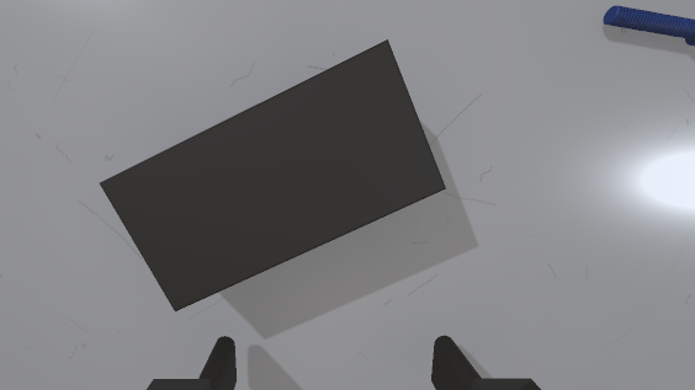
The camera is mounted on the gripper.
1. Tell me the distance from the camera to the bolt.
Roughly 4.6 in
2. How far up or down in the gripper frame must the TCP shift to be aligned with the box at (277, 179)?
3.0 in up
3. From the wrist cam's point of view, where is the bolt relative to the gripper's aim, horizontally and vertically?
4.4 in right / 5.0 in up
